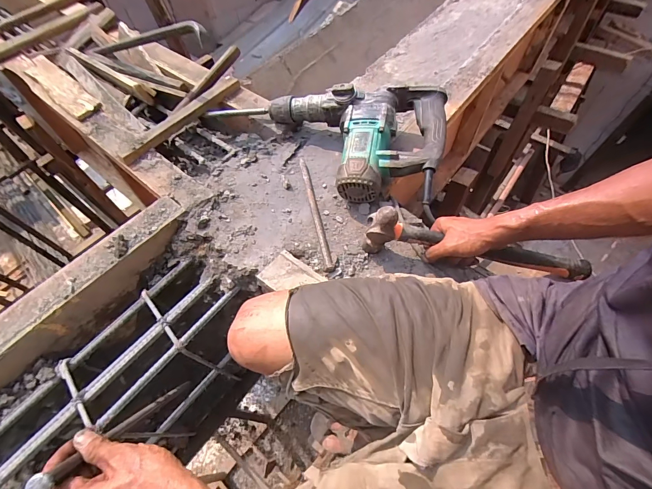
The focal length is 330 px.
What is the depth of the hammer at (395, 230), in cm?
53.1
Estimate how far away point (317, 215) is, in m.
0.624
